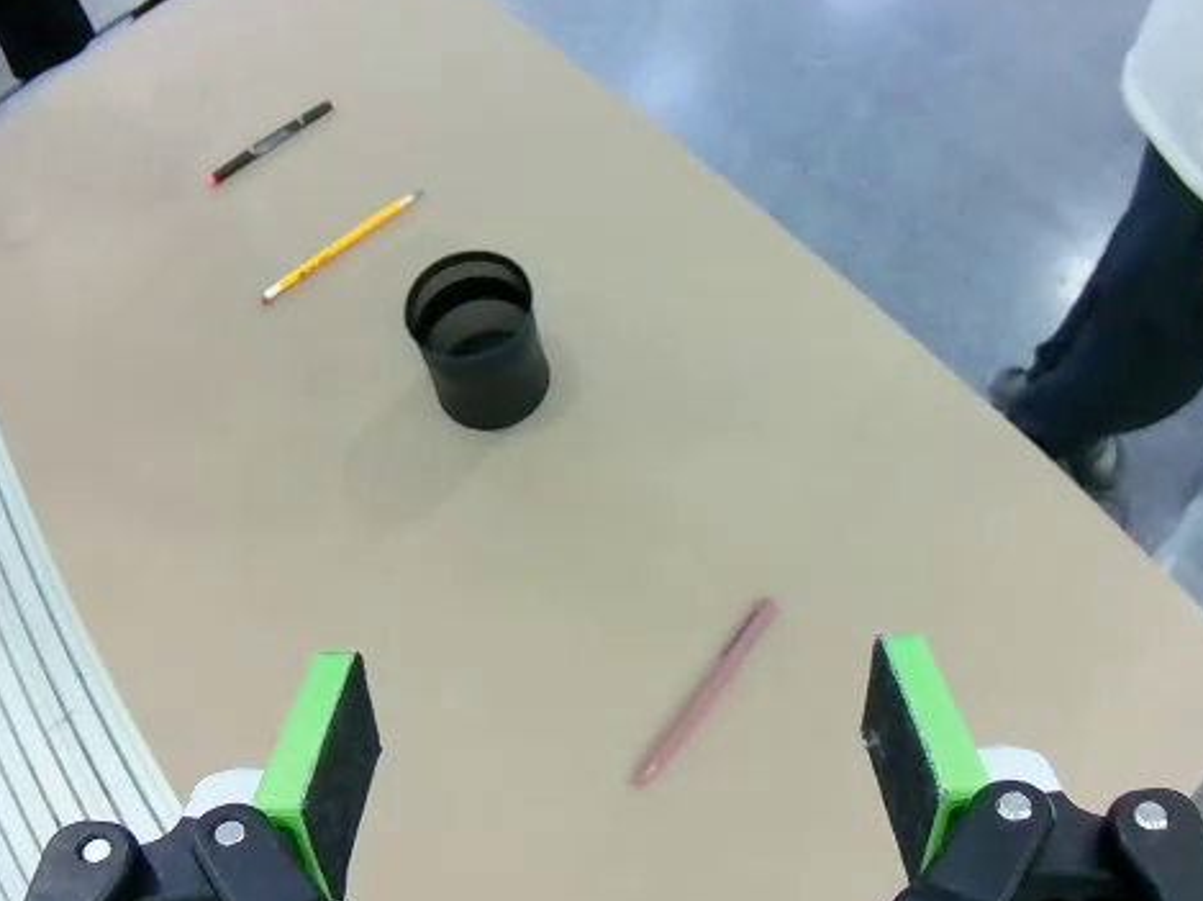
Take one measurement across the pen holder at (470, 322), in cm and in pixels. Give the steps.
Physical size ≈ 11.8 cm
Opposite edges: (446, 257), (518, 419)
Size in pixels = √((518 − 446)² + (419 − 257)²) = 177 px
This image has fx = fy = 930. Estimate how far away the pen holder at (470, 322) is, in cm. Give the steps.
Distance = focal length × physical size ÷ size in pixels = 930 × 11.8 ÷ 177 = 62.0 cm
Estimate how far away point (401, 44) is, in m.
0.840
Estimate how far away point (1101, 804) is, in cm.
49.1
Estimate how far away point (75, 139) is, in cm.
82.1
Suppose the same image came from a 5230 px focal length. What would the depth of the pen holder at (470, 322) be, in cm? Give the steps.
Distance = focal length × physical size ÷ size in pixels = 5230 × 11.8 ÷ 177 = 348.7 cm
